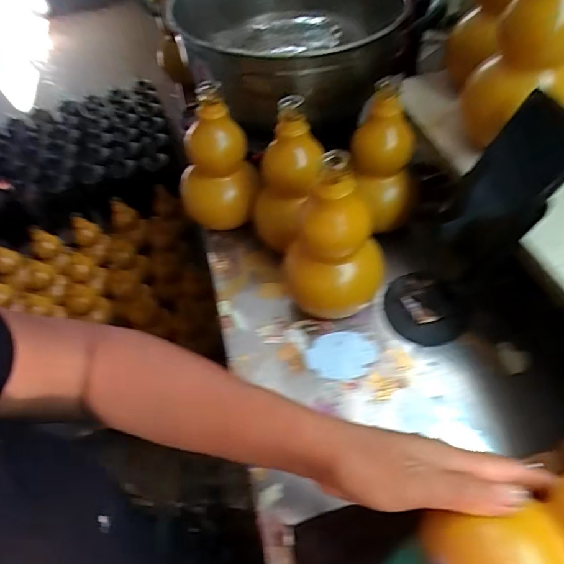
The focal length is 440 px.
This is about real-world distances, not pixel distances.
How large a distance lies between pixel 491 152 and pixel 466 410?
235mm

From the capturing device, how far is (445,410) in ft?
1.37

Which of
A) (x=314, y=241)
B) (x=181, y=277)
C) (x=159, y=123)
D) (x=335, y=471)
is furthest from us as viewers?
(x=159, y=123)

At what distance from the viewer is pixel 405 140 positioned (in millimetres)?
480

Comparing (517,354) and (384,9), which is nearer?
(517,354)

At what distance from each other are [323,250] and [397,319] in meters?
0.13

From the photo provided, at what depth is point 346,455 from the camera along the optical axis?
0.27m

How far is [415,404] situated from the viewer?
420mm

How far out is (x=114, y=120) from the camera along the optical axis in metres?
1.44

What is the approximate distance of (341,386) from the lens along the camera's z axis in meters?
0.44

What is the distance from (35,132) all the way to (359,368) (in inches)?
55.53

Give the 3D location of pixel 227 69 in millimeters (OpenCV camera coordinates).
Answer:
(-63, -245, 511)

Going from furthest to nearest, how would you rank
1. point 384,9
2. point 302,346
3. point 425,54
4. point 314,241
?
point 425,54 > point 384,9 > point 302,346 > point 314,241

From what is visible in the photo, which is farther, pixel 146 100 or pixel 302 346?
pixel 146 100

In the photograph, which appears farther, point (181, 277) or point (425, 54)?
point (181, 277)

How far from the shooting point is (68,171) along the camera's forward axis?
1.23m

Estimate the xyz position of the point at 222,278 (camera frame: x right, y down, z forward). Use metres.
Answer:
(-0.071, -0.004, 0.527)

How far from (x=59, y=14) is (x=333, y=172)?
2.52 meters

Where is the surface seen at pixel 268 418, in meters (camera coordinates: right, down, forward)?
(-0.009, 0.092, 0.300)

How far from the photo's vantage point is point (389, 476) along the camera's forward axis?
26.0 centimetres

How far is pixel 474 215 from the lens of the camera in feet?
1.31

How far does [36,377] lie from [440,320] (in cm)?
37.3

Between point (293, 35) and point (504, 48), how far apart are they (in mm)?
320
